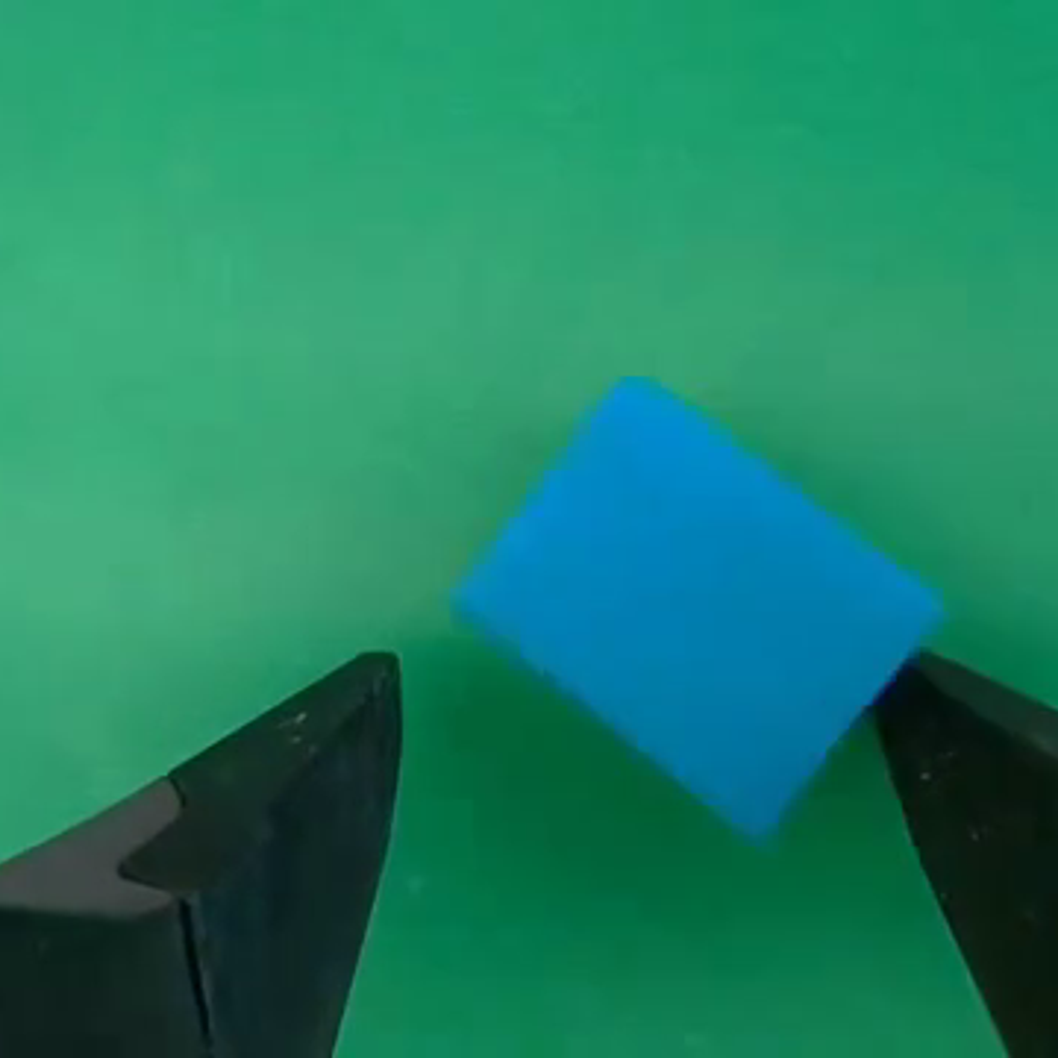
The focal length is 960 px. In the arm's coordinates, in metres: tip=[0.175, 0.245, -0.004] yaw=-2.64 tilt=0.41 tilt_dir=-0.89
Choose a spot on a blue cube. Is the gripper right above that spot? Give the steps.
Blue cube: at (692, 601)
Spot straight below the gripper: (639, 704)
Gap right in the picture ≈ 0.005 m
Gap up in the picture ≈ 0.012 m
Picture right, in the arm's axes = (cos(yaw), sin(yaw)) = (cos(-2.64), sin(-2.64)) = (-0.877, -0.481)
Picture up, in the arm's axes = (-sin(yaw), cos(yaw)) = (0.481, -0.877)
Move = gap right × picture right + gap up × picture up = 0.005 × (-0.877, -0.481) + 0.012 × (0.481, -0.877) = (0.001, -0.013) m
Target = tip + move = (0.175, 0.245) + (0.001, -0.013) = (0.176, 0.232) m
Distance to move = √(0.001² + (-0.013)²) = 0.013 m
Lined up (within 0.02 m)? 0.013 < 0.02, so yes
